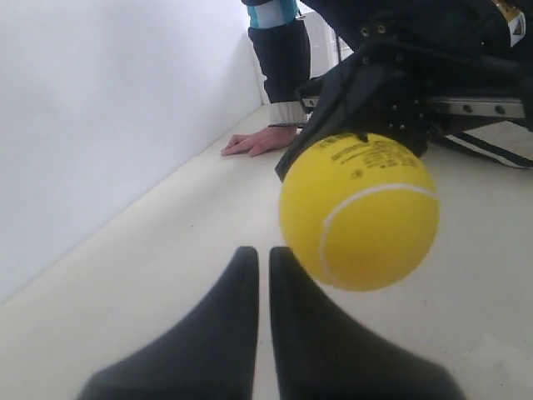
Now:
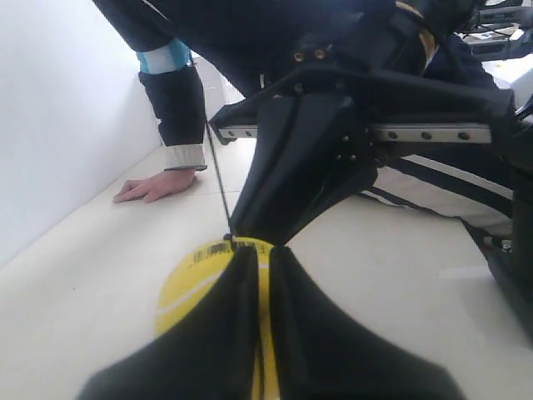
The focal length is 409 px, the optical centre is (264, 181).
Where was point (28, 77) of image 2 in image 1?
[152, 34]
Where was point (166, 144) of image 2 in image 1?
[271, 101]
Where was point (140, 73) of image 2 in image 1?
[249, 29]
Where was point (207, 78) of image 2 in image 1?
[313, 35]
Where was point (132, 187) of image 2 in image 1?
[238, 142]
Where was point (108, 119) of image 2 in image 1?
[217, 77]
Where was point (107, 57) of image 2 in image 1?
[218, 16]
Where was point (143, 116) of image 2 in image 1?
[248, 74]
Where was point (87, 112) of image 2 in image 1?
[199, 69]
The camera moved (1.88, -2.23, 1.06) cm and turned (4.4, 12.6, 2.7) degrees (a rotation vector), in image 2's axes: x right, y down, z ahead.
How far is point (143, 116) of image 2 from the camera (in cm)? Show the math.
Match in image 1: (248, 74)
Lens distortion: small
Without the rotation = (248, 74) rotated by (-4.4, -12.6, -2.7) degrees = (152, 107)
Shift in x = 152 - 143 = 9 px, too small to triangulate
Depth by eye ~ 107.5 cm
